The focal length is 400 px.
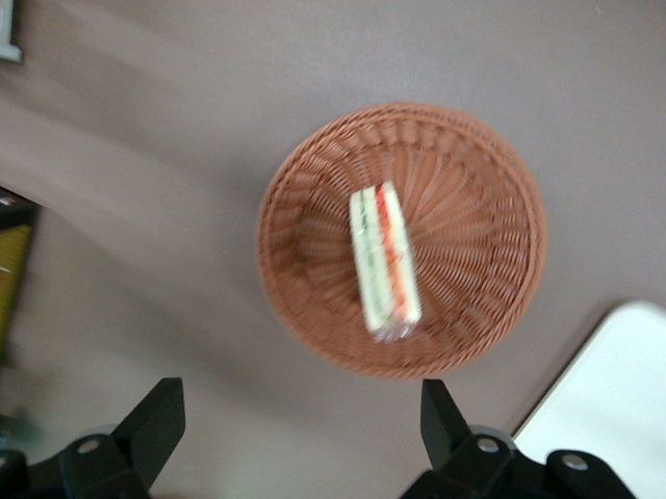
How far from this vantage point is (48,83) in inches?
17.33

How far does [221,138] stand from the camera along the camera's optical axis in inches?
17.54

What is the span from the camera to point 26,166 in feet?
1.540

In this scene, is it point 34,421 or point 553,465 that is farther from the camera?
point 34,421

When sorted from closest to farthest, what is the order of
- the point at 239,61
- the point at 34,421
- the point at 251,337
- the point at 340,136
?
1. the point at 340,136
2. the point at 239,61
3. the point at 251,337
4. the point at 34,421

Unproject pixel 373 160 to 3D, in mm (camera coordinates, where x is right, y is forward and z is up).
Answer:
(40, 430, 101)

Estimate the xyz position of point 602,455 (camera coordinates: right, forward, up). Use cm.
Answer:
(35.0, 52.8, -26.5)

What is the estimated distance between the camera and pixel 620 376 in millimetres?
494

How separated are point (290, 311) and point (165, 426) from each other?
0.317 m

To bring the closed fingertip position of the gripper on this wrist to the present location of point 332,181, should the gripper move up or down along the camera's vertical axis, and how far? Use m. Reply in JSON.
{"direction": "up", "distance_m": 0.132}

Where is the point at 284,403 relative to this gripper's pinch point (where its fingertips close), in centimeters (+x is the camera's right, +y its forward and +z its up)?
(-5.7, 37.9, -14.8)

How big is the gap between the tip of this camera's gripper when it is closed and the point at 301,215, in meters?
0.305

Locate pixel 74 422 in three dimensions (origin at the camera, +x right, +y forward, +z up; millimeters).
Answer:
(-375, 575, -241)

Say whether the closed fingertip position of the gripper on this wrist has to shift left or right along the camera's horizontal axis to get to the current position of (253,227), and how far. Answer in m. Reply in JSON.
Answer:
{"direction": "left", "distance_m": 0.084}

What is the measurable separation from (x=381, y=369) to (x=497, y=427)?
20.2cm

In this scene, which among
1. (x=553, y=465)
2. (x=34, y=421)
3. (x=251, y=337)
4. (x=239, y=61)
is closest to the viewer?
(x=553, y=465)

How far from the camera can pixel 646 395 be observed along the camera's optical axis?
1.638ft

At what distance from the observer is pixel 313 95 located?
426mm

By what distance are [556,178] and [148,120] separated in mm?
451

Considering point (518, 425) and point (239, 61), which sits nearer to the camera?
point (239, 61)

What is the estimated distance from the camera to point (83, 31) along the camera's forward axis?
42.3cm

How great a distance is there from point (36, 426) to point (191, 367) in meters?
0.265

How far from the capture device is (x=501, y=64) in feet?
1.331

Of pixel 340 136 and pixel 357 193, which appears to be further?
pixel 357 193

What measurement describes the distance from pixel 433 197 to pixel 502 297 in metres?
0.132

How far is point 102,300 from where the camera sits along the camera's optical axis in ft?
1.689

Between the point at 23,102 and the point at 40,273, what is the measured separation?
0.206 m
